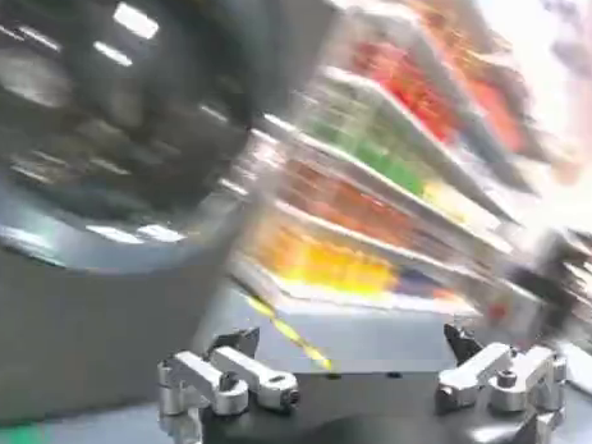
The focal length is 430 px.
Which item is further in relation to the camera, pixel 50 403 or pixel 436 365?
pixel 436 365

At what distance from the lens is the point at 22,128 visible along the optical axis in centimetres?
65.1

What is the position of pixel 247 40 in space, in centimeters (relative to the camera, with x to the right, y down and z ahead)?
(-8.5, -32.3, 77.5)

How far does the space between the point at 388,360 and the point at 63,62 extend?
1.70 meters

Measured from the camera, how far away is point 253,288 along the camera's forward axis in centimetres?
198.9

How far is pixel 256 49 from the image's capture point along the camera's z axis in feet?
2.58

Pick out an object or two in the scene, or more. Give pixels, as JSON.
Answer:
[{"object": "chrome-ringed round door", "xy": [63, 132]}]

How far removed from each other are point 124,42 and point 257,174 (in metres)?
0.32

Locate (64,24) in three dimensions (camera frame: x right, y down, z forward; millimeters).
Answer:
(-325, -277, 634)

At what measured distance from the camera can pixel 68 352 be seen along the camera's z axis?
79.3 centimetres

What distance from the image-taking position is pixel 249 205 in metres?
0.93

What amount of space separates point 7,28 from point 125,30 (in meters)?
0.15

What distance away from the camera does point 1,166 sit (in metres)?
0.65

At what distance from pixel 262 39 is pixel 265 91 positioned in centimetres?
9.3

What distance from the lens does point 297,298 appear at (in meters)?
1.96

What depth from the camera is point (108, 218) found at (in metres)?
0.76
